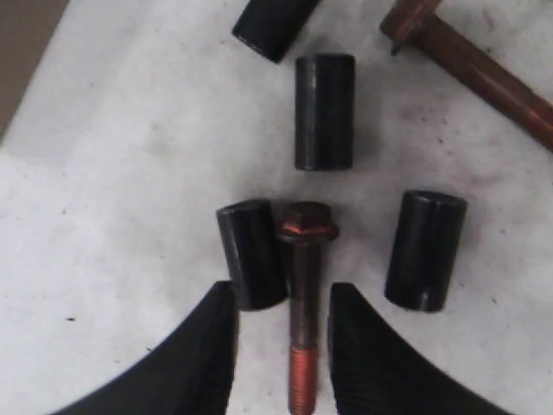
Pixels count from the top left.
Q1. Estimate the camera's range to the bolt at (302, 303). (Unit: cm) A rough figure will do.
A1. The depth is 14 cm.

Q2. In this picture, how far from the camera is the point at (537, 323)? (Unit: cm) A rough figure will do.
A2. The point at (537, 323) sits about 13 cm away.

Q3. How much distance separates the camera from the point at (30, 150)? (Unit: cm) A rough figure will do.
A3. I'd estimate 16 cm.

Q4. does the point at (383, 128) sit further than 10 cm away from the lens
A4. Yes

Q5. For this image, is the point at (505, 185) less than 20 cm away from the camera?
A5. Yes

